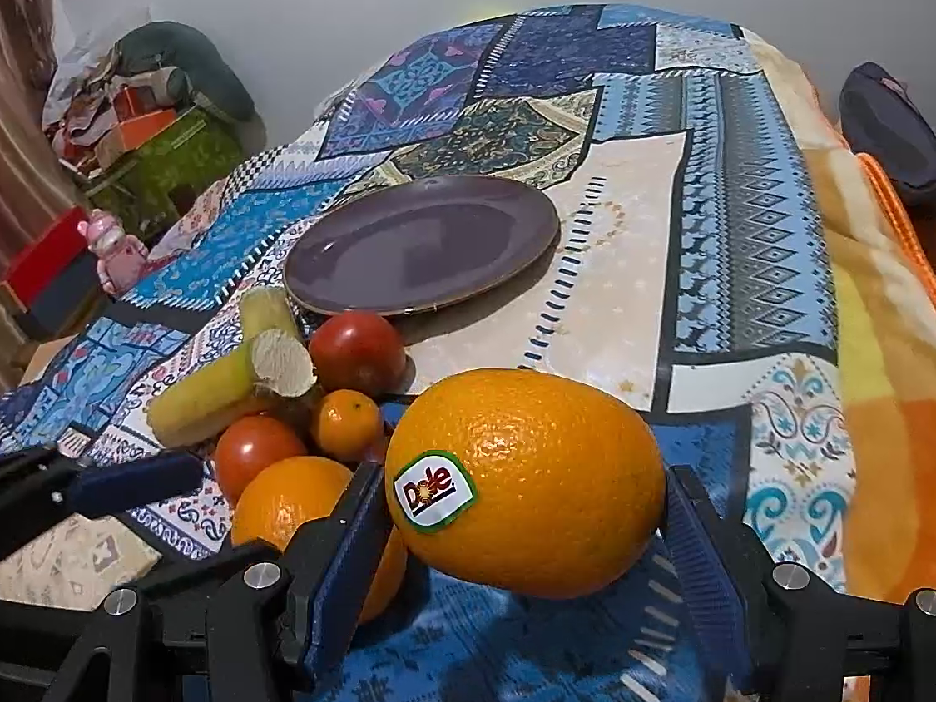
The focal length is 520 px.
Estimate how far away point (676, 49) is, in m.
0.502
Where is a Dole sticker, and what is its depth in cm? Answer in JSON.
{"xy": [433, 490], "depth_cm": 8.9}
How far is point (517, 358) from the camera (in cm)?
25.6
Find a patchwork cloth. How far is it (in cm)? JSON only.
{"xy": [677, 336], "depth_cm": 23.8}
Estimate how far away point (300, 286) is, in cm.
31.4
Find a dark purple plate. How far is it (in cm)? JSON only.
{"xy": [433, 242], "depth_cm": 35.5}
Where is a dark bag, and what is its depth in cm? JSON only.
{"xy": [880, 122], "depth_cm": 106.0}
